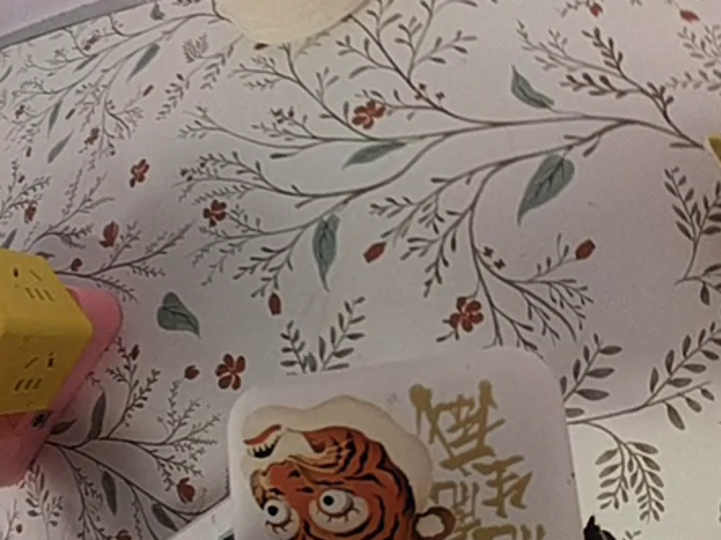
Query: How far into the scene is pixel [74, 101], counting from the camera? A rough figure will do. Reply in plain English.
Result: Roughly 371 millimeters from the viewpoint.
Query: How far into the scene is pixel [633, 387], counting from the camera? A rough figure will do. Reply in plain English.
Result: Roughly 173 millimeters from the viewpoint.
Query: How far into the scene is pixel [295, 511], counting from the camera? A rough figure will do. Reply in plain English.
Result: Roughly 82 millimeters from the viewpoint.
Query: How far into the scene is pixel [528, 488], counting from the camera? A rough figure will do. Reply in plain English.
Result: Roughly 76 millimeters from the viewpoint.
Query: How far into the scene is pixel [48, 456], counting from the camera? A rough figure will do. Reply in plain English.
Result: Roughly 280 millimeters from the viewpoint.
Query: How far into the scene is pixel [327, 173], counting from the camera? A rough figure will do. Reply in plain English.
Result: Roughly 250 millimeters from the viewpoint.
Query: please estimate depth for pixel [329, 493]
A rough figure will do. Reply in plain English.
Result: 82 millimeters or so.
